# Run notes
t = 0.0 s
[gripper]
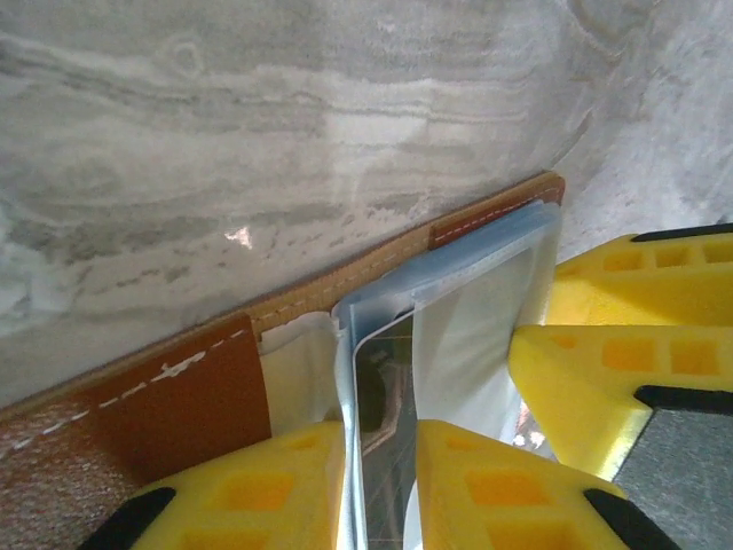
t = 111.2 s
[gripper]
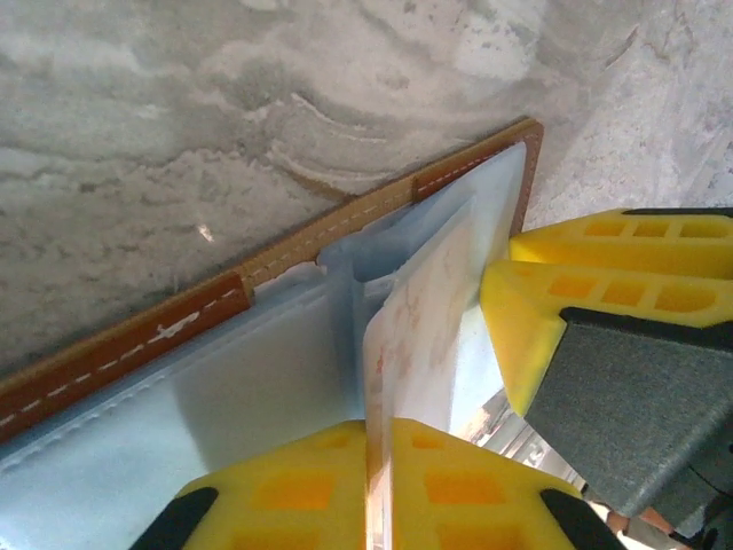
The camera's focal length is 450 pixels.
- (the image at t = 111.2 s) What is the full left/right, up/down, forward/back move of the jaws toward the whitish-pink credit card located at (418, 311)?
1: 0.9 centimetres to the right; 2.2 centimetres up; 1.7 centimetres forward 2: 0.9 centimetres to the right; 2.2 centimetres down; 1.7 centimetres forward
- 1
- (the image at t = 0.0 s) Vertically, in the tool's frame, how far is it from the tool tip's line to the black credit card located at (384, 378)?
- 1.5 centimetres up
